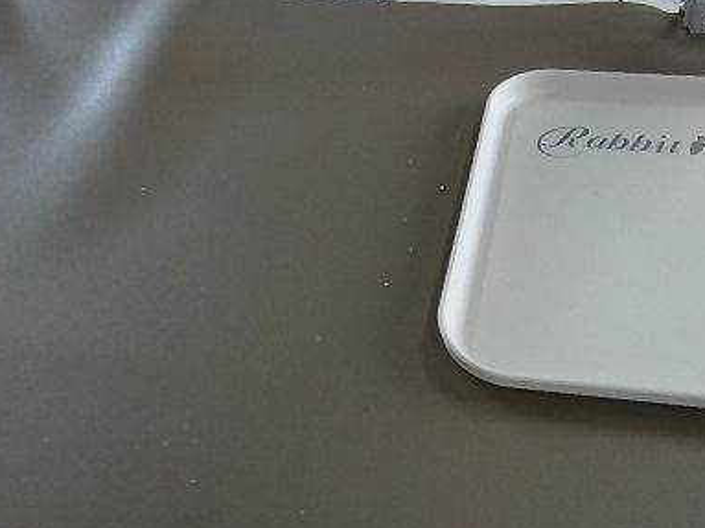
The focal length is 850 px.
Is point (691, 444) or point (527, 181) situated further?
point (527, 181)

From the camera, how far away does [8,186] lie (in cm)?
46.8

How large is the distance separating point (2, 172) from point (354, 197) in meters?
0.195

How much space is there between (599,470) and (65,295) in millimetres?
250

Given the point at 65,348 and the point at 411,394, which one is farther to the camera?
the point at 65,348

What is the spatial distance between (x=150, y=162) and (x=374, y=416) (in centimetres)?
21.2

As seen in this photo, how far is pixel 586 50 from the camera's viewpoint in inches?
19.93

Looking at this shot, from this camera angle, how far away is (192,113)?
1.641 feet

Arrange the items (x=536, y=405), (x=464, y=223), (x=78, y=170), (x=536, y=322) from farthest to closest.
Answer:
(x=78, y=170), (x=464, y=223), (x=536, y=322), (x=536, y=405)

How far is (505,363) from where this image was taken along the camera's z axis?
0.343m

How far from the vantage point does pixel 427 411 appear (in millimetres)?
333

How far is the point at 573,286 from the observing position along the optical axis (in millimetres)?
372

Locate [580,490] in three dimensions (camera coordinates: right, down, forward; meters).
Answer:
(0.083, 0.082, 0.300)

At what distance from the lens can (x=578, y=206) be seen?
0.408 metres

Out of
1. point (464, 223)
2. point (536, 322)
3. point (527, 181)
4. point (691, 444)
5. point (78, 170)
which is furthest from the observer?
point (78, 170)

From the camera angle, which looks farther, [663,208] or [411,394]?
[663,208]

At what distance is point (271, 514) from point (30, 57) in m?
0.379

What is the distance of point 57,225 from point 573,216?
25.5cm

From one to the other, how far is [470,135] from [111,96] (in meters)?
0.215

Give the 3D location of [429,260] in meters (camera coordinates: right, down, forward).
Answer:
(0.036, -0.002, 0.394)

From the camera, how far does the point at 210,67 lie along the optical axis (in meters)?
0.534

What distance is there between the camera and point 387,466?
31.7cm

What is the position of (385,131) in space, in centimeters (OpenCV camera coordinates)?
(1.8, -7.2, 47.0)
